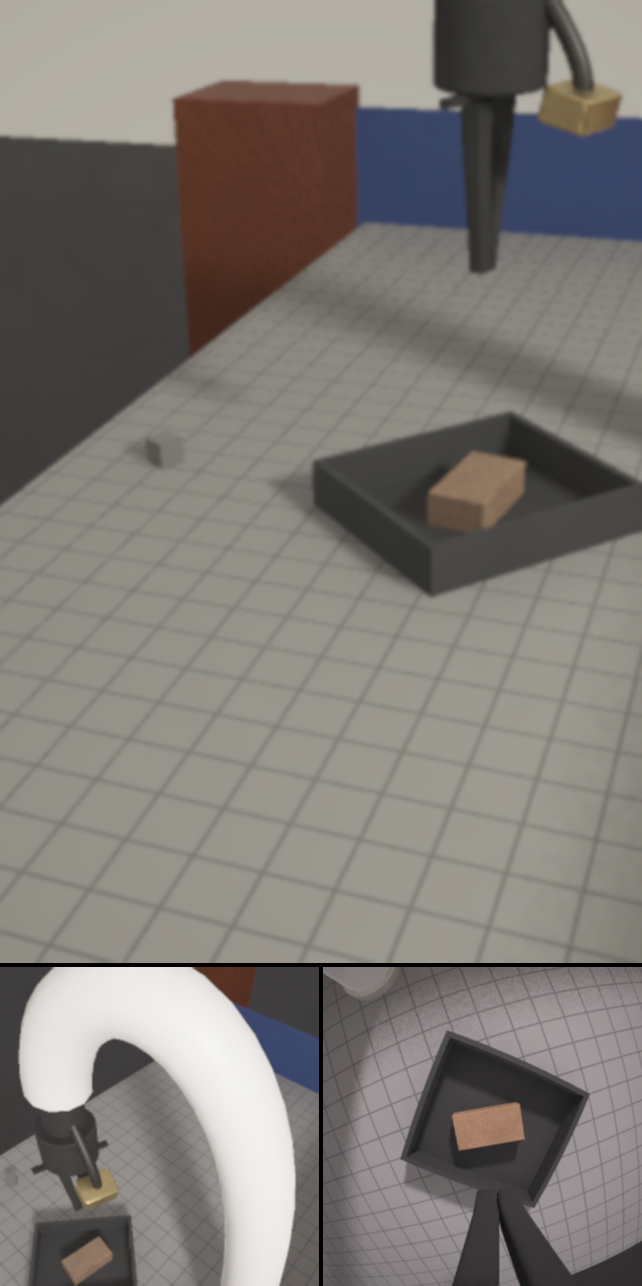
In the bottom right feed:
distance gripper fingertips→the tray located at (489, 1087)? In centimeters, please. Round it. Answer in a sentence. Right now, the tray located at (489, 1087) is 20 cm from the gripper tips.
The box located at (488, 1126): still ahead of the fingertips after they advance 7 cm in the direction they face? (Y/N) Y
